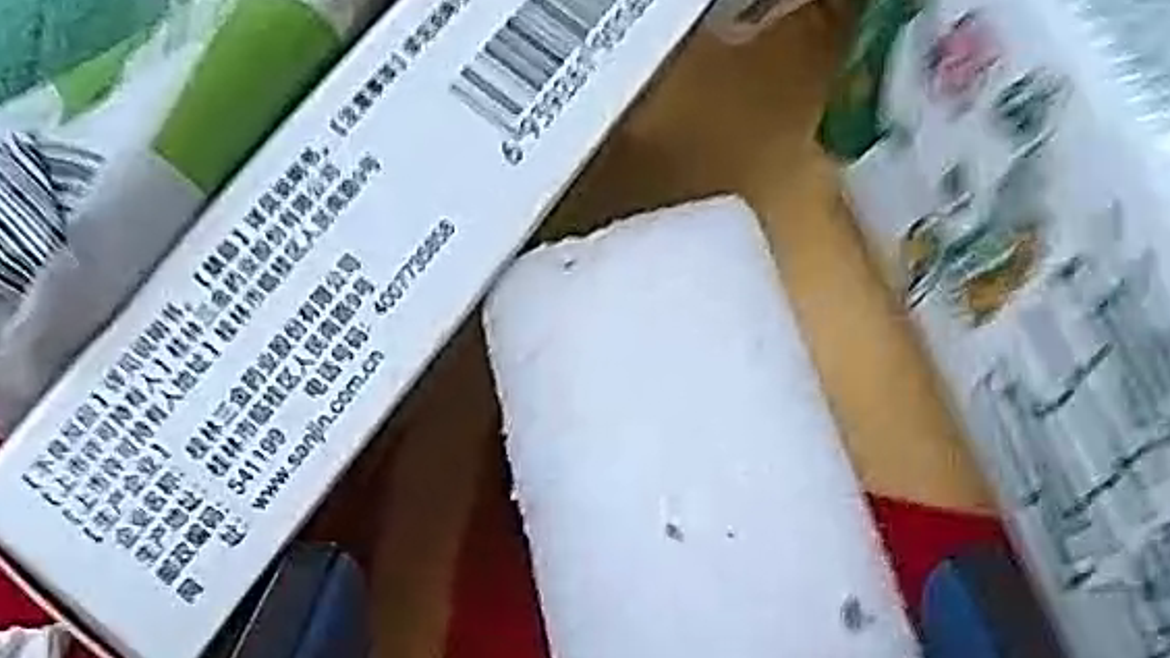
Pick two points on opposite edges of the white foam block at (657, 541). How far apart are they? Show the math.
Physical span ≈ 3.0 cm
Opposite edges: (535, 585), (854, 472)
Span in the image = sqrt((854 - 535)^2 + (585 - 472)^2) = 338 px
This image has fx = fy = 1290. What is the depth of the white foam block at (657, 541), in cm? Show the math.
Distance from the camera = focal length * physical span / span in the image = 1290 * 3.0 / 338 = 11.4 cm
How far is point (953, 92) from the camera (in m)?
0.13
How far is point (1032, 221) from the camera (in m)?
0.12
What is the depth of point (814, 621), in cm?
10.4
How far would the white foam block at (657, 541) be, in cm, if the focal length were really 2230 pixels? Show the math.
Distance from the camera = focal length * physical span / span in the image = 2230 * 3.0 / 338 = 19.8 cm
